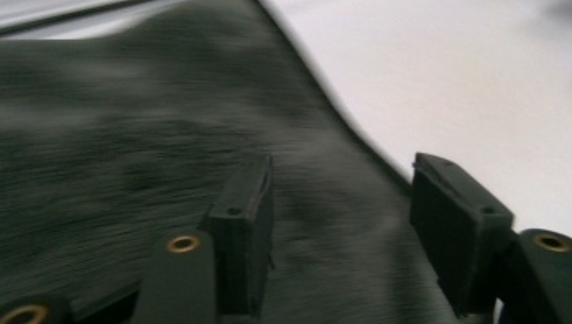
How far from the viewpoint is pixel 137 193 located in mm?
159

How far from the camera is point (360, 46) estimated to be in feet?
0.794

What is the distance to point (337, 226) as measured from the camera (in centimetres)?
17.0

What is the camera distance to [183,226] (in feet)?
0.509

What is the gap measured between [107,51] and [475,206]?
0.195m

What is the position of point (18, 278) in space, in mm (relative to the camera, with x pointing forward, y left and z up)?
(134, 96, -42)

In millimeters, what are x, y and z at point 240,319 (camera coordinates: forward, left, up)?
(141, 18, -62)

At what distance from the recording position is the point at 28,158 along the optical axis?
157 millimetres

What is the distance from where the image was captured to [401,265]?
0.537 feet

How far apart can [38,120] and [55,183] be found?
1.35 inches

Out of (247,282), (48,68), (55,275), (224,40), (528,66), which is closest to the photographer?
(247,282)

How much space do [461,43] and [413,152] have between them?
0.415 ft

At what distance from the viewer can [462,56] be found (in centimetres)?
26.2

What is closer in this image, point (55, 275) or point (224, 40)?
point (55, 275)

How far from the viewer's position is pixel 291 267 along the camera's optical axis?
155 mm

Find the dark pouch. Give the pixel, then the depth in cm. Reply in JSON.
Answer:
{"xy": [145, 147], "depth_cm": 17.1}

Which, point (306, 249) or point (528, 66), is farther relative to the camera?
point (528, 66)

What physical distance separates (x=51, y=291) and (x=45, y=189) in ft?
0.141
